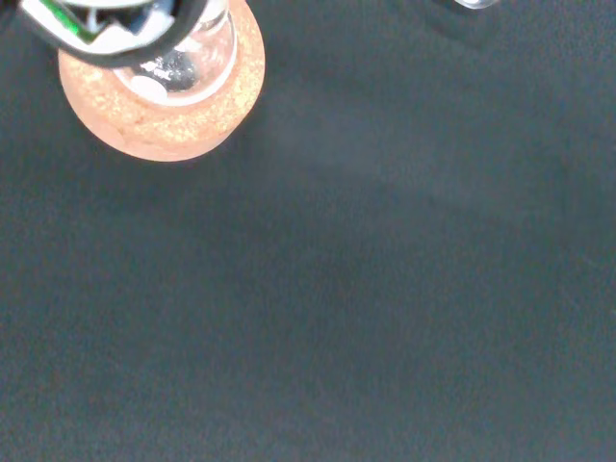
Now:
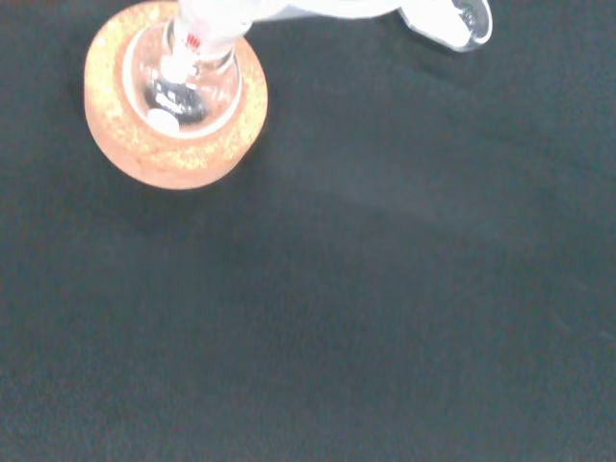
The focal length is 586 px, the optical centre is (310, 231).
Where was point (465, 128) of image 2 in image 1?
[476, 93]
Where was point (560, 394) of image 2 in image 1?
[567, 375]
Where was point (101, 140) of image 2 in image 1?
[79, 107]
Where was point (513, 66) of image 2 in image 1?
[528, 25]
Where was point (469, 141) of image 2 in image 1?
[480, 107]
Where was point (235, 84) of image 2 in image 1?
[229, 45]
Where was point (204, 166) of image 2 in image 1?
[195, 138]
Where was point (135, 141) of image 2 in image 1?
[116, 109]
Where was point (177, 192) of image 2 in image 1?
[165, 164]
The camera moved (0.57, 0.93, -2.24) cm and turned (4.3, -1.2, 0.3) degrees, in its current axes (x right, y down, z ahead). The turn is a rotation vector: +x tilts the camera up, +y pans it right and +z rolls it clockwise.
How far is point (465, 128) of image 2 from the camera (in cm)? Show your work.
In image 1: (476, 93)
Lens distortion: small
Corrected for the turn = (476, 93) rotated by (-4.3, 1.2, -0.3) degrees = (486, 137)
Parallax in x = 486 − 465 = 21 px
Pixels from centre = 486 − 310 = 176 px
Depth = (focal length × move right − pixels from centre × move ahead) ÷ parallax = (586 × 0.57 − 176 × (-2.24)) ÷ 21 = (334.02 − (-394.24)) ÷ 21 = 728.26 ÷ 21 = 34.7 cm
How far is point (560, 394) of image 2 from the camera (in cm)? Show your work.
In image 1: (567, 375)
Lens distortion: small
Corrected for the turn = (567, 375) rotated by (-4.3, 1.2, -0.3) degrees = (588, 423)
Parallax in y = 423 − 394 = 29 px
Pixels from centre = 423 − 231 = 192 px
Depth = (focal length × move down − pixels from centre × move ahead) ÷ parallax = (586 × 0.93 − 192 × (-2.24)) ÷ 29 = (544.98 − (-430.08)) ÷ 29 = 975.06 ÷ 29 = 33.6 cm
